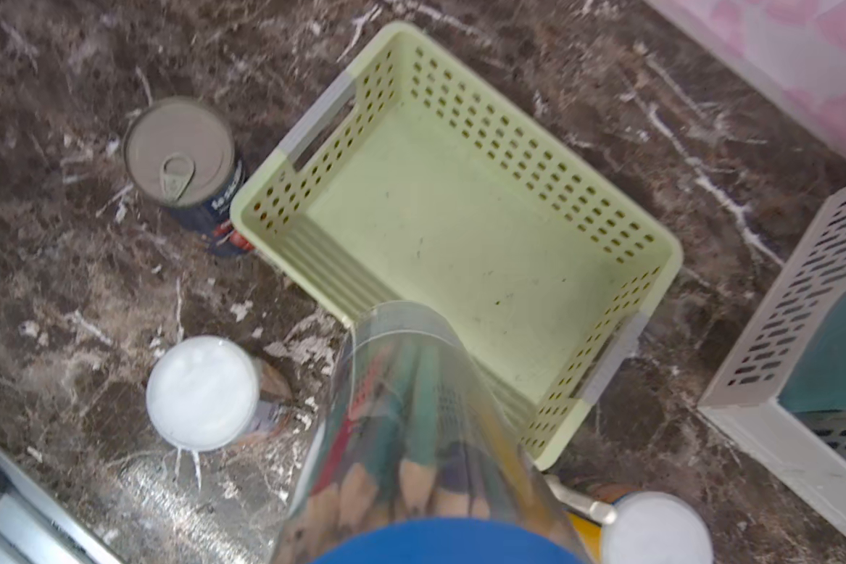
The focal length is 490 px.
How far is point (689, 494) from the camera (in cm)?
43.8
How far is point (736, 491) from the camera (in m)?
0.442
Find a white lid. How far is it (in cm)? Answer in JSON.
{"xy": [204, 380], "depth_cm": 30.3}
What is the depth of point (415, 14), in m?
0.492
